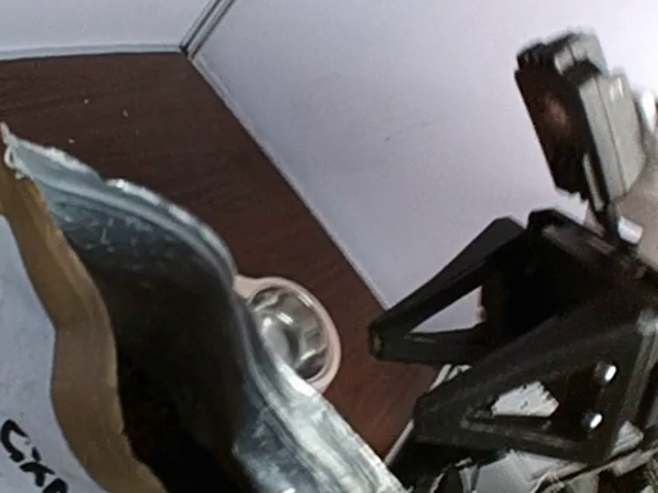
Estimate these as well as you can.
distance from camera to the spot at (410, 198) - 0.797m
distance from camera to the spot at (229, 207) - 0.684m
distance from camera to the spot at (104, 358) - 0.124m
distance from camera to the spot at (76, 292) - 0.133m
